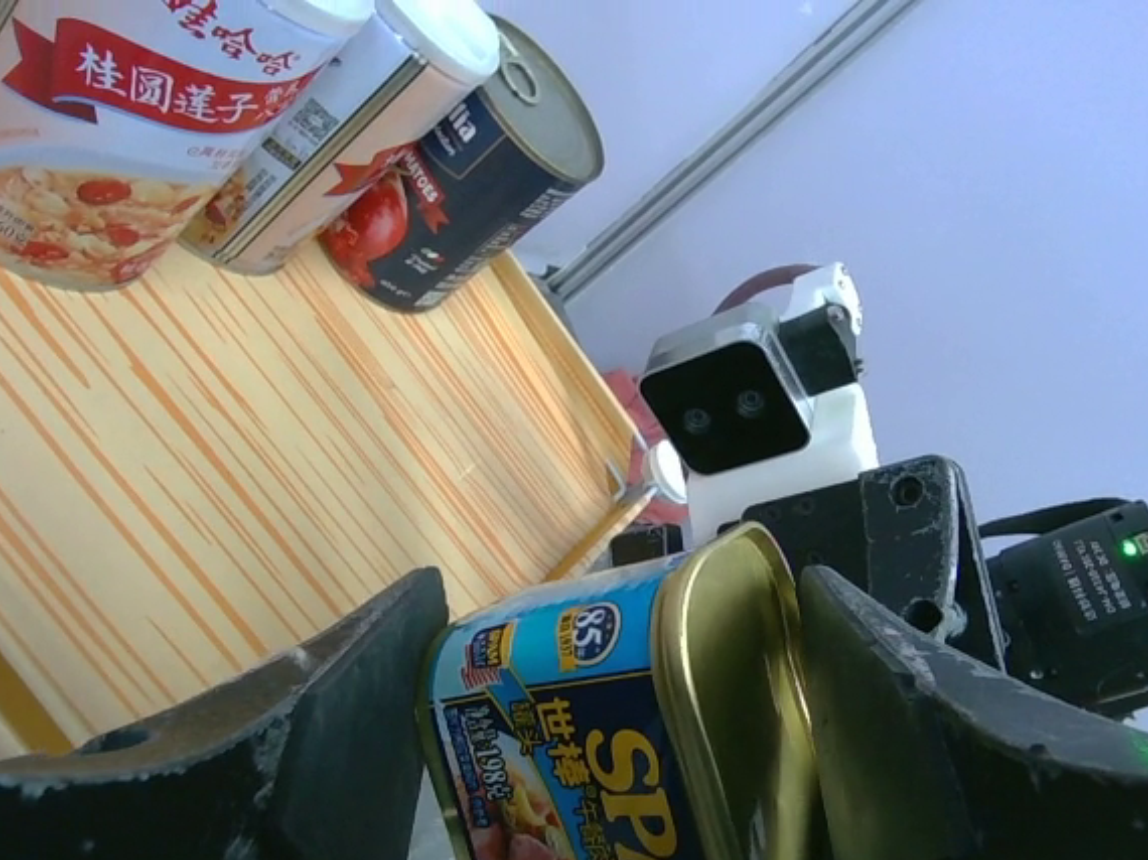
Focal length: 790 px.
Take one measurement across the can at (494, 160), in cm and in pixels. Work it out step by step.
Actual size ≈ 12.6 cm
Opposite edges: (382, 303), (563, 74)
Size in pixels = √((563 - 382)² + (303 - 74)²) = 292 px
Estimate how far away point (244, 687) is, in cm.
9.0
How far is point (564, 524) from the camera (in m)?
0.370
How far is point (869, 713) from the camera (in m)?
0.085
